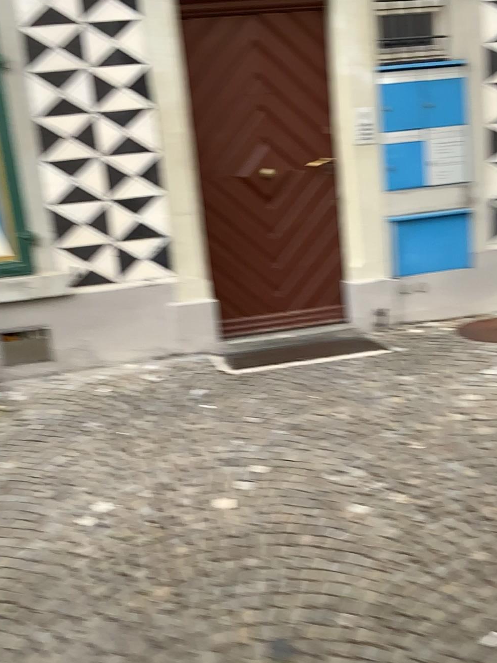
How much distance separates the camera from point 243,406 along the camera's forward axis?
444 centimetres

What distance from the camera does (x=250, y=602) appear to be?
2608 mm

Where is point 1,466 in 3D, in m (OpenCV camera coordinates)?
(-1.24, 0.68, 4.02)

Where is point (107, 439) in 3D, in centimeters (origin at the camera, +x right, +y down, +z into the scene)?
(-74, 57, 420)

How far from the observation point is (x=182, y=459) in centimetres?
382

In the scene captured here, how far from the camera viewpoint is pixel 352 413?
4.14 metres

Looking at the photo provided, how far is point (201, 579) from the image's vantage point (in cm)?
277

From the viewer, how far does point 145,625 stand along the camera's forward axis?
8.37 ft

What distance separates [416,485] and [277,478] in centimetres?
60

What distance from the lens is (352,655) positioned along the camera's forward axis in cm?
230

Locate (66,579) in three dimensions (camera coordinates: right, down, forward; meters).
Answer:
(-0.66, 0.90, 2.88)

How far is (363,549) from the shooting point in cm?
284

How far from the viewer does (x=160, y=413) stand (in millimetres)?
4490
